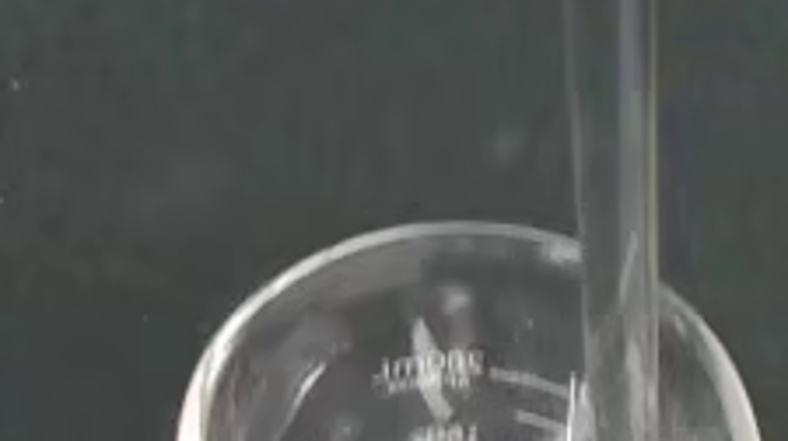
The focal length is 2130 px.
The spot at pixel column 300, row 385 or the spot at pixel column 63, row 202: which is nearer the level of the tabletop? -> spot at pixel column 63, row 202
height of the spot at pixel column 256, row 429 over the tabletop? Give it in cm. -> 8.1
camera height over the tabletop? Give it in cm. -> 30.0
